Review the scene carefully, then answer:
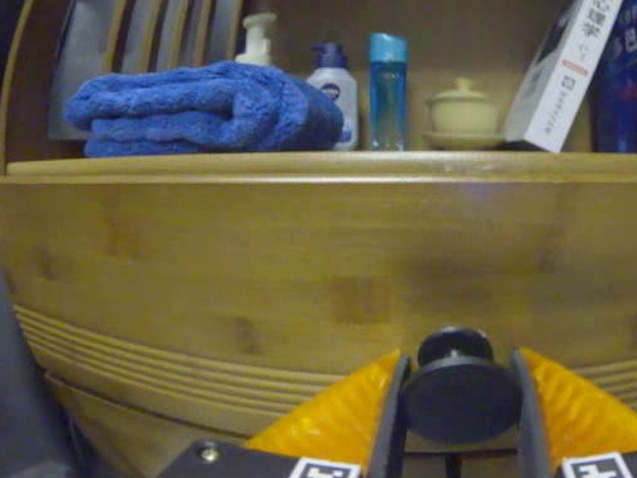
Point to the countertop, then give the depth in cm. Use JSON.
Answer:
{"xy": [440, 166], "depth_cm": 14.5}

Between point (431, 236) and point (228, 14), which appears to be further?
point (228, 14)

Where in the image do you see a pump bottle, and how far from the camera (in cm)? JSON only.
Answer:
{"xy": [257, 39], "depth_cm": 43.0}

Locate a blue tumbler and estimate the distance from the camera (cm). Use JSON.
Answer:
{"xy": [388, 90], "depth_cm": 40.0}

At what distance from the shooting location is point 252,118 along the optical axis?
0.219 metres

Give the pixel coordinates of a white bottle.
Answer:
(332, 91)

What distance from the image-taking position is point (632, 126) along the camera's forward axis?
29.5 cm

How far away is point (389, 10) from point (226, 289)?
0.464m

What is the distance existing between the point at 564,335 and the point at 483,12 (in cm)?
47.8

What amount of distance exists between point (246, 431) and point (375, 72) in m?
0.382

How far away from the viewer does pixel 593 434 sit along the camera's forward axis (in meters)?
0.077

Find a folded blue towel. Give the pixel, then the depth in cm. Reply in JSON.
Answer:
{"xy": [199, 107], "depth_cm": 22.3}

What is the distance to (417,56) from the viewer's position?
0.455m

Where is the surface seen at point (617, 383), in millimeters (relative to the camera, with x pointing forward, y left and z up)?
(135, -120, -77)

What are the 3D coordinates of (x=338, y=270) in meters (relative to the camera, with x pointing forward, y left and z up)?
(0.154, -0.007, -0.013)

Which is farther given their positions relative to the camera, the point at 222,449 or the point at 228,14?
the point at 228,14

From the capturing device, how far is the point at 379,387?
0.418ft

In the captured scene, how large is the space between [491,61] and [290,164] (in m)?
0.408

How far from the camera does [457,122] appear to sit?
1.197 feet

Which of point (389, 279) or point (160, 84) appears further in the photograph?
point (160, 84)

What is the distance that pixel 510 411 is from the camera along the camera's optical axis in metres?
0.107

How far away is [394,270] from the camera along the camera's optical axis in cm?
14.9

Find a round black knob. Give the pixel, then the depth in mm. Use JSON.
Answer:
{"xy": [459, 386], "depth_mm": 112}
